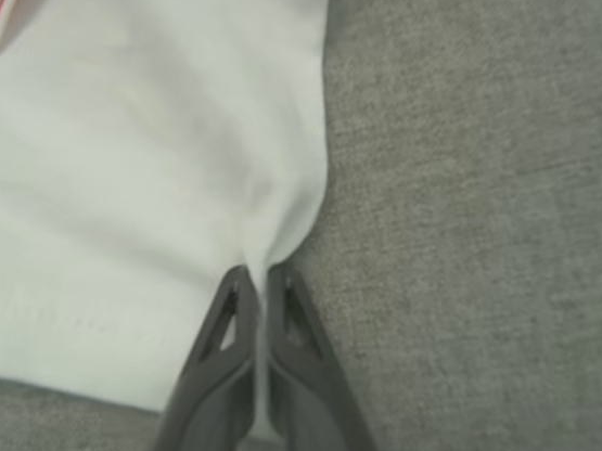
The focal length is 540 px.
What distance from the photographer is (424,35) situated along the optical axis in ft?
0.337

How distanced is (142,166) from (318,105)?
1.42 inches

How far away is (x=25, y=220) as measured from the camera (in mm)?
104

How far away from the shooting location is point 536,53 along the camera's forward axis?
0.098m

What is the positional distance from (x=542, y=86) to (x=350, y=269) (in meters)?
0.045

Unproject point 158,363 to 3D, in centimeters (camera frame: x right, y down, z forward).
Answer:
(-2.5, 2.5, 9.5)

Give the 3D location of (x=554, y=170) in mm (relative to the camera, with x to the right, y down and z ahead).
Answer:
(41, -9, 92)

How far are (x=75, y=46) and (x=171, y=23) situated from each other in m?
0.028

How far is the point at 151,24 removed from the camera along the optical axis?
0.337ft

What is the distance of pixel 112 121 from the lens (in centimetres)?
10.8

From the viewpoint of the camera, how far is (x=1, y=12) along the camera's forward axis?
114mm

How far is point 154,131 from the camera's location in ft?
0.348

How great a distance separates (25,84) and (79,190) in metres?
0.030

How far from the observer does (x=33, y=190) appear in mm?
105

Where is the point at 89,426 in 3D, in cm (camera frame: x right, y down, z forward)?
(-3.9, 3.8, 9.6)

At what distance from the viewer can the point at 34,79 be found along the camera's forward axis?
11.2 cm

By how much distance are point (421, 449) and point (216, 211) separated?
2.11 inches

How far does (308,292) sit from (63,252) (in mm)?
49
